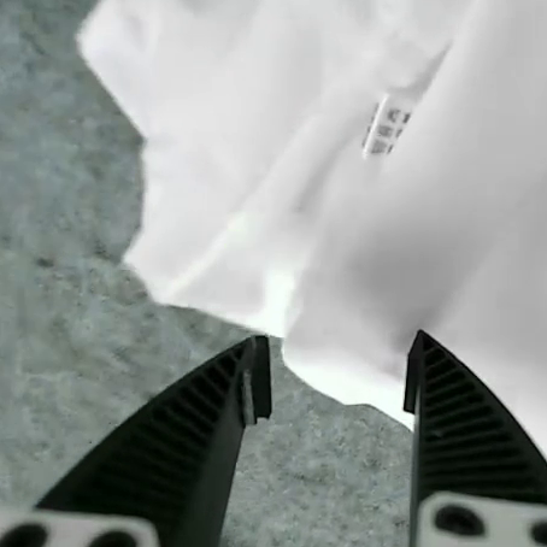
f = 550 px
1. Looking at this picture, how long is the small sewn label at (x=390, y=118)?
About 16 mm.
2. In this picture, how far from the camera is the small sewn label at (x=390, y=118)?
About 145 mm.
